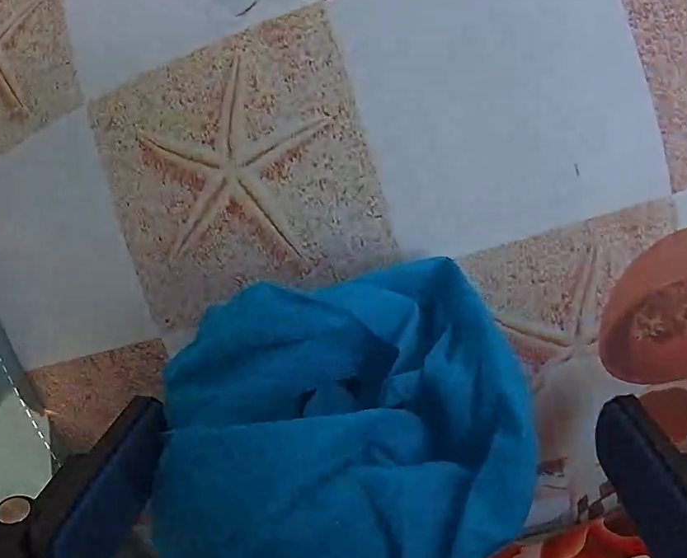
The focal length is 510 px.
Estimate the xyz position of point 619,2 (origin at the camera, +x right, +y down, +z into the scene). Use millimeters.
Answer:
(55, -55, 80)

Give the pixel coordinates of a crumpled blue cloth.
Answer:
[347, 459]

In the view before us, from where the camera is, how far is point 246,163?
3.97 inches

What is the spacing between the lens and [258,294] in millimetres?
101

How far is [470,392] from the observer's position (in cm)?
9.3

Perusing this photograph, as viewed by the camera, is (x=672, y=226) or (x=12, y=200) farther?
(x=12, y=200)

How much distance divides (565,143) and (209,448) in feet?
0.302

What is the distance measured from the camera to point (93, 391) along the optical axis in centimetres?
12.5

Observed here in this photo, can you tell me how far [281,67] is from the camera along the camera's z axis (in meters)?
0.094

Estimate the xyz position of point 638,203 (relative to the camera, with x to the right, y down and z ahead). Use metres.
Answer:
(0.060, -0.015, 0.091)

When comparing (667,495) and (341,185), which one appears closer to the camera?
(667,495)

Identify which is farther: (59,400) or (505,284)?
(59,400)

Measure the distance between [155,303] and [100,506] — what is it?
51 mm

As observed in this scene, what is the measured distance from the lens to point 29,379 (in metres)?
0.127

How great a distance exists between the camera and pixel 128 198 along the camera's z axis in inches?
4.21

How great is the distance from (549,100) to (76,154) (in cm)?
10.5

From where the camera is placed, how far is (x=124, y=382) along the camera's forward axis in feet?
0.400

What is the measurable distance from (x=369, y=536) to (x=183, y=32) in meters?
0.107
